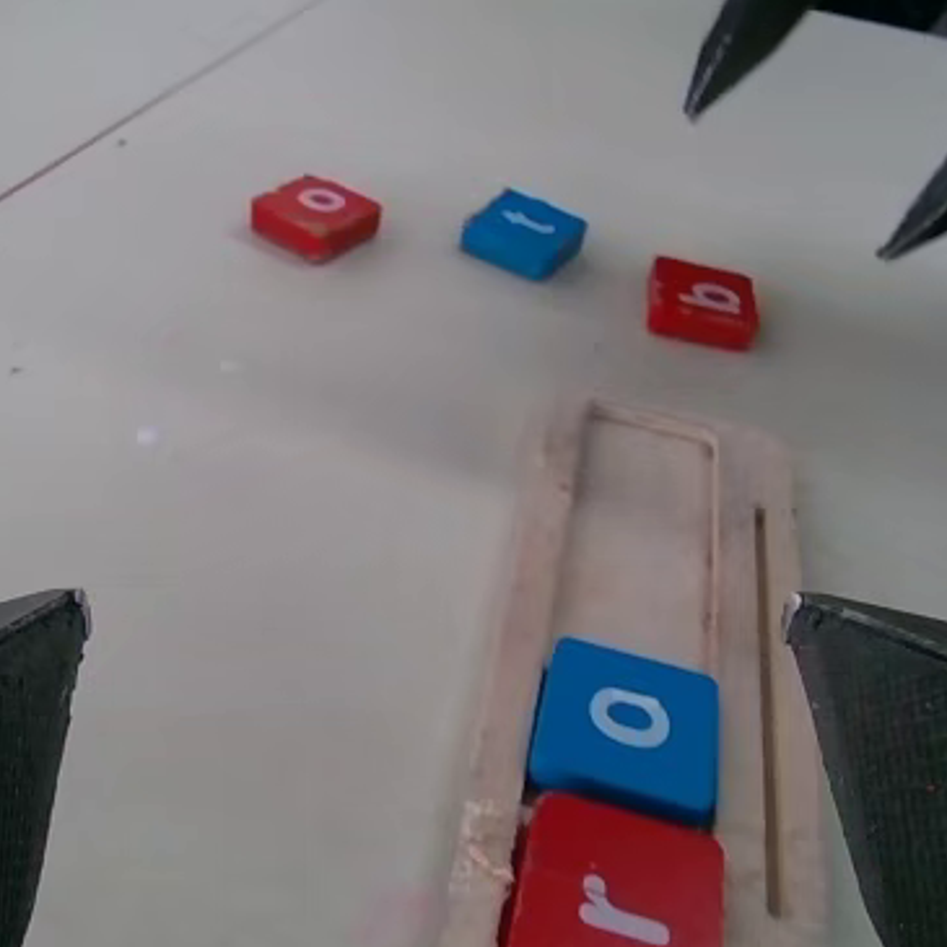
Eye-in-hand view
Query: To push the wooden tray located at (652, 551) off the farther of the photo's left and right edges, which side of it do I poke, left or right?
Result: right
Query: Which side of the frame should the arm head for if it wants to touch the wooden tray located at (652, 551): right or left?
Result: right
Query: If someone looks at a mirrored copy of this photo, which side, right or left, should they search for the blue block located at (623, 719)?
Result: left
